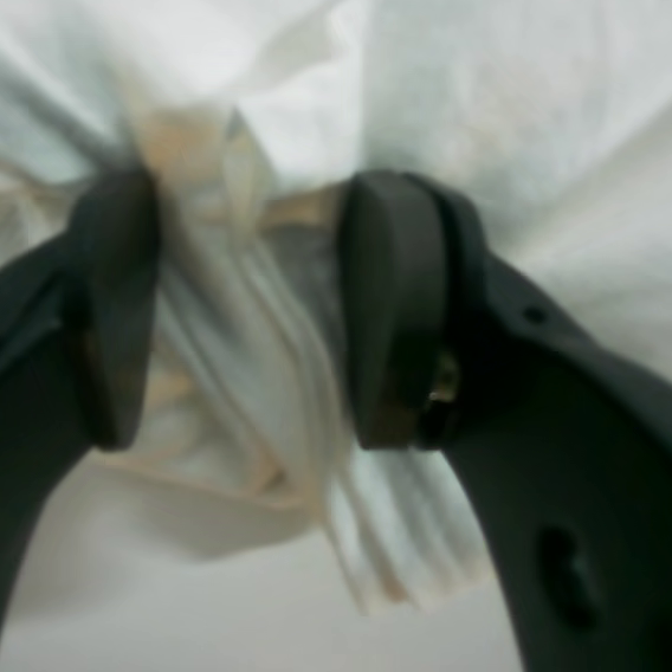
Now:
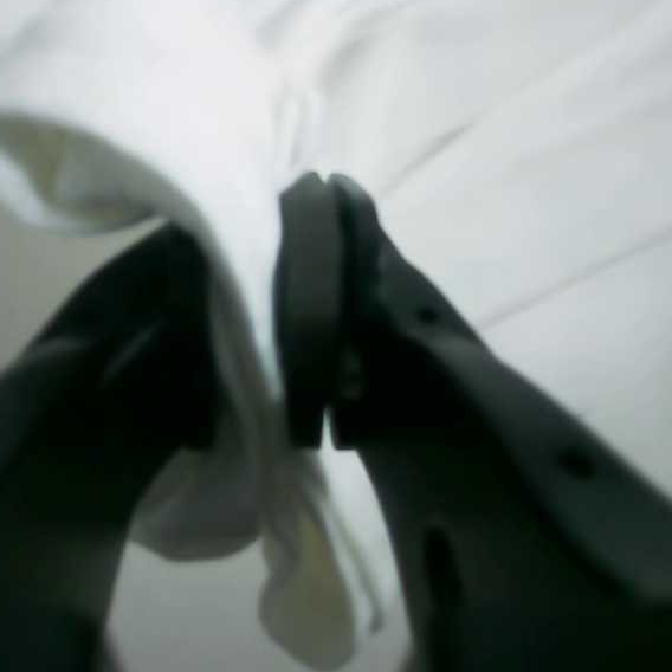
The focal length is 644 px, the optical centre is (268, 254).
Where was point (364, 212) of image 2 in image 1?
on the gripper
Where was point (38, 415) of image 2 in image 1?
on the gripper
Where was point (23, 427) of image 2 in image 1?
on the gripper
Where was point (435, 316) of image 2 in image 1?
on the gripper
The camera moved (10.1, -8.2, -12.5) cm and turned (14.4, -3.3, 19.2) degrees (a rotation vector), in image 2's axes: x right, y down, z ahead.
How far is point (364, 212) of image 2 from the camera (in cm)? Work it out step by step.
Same point in image 1: it moves with the camera, so can't triangulate
Estimated depth: about 10.5 cm
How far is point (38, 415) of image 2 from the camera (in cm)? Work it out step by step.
Same point in image 1: it moves with the camera, so can't triangulate
Estimated depth: about 6.8 cm
